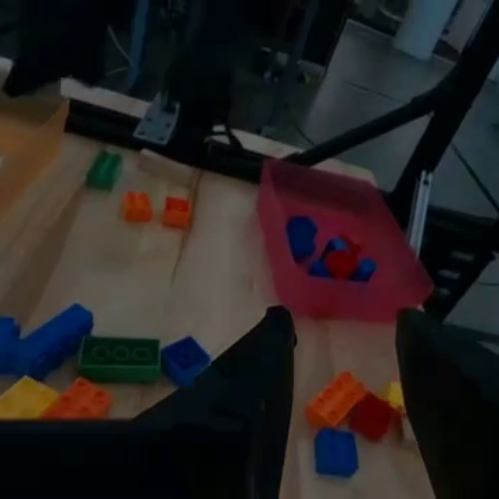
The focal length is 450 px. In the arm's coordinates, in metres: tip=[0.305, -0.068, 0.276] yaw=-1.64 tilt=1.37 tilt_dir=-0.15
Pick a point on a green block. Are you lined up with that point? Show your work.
Green block: pixel (118, 359)
Spot straight below the gripper: below the picture
Offset right in the picture: about -0.086 m
Offset up in the picture: about 0.185 m
Picture right, in the arm's axes = (cos(yaw), sin(yaw)) = (cos(-1.64), sin(-1.64)) = (-0.069, -0.998)
Picture up, in the arm's axes = (-sin(yaw), cos(yaw)) = (0.998, -0.069)
Move = offset right * picture right + offset up * picture up = -0.086 * (-0.069, -0.998) + 0.185 * (0.998, -0.069) = (0.191, 0.073) m
Target = tip + move = (0.305, -0.068) + (0.191, 0.073) = (0.496, 0.005) m
Distance to move = sqrt(0.191^2 + 0.073^2) = 0.204 m
Lined up (within 0.02 m)? 0.204 >= 0.02, so no
